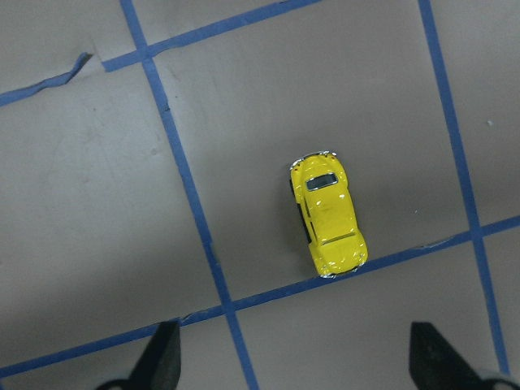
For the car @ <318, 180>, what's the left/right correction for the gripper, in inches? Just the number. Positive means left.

-1.4

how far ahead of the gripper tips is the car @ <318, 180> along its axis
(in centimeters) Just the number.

16.0

